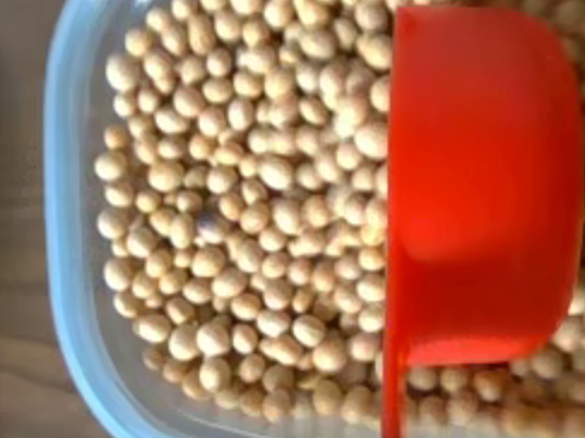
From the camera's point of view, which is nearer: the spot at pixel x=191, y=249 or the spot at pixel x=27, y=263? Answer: the spot at pixel x=191, y=249
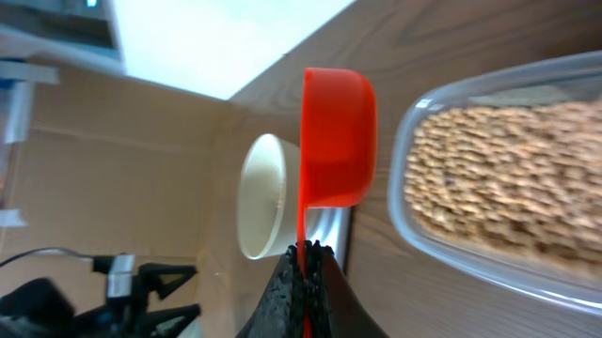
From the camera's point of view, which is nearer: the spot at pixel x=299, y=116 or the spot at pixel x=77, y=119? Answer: the spot at pixel x=299, y=116
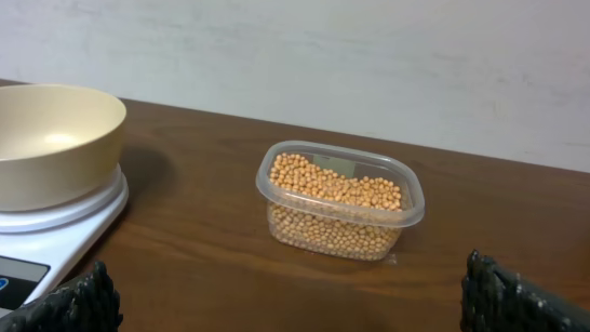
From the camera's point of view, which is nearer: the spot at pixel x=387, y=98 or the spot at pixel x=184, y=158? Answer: the spot at pixel x=184, y=158
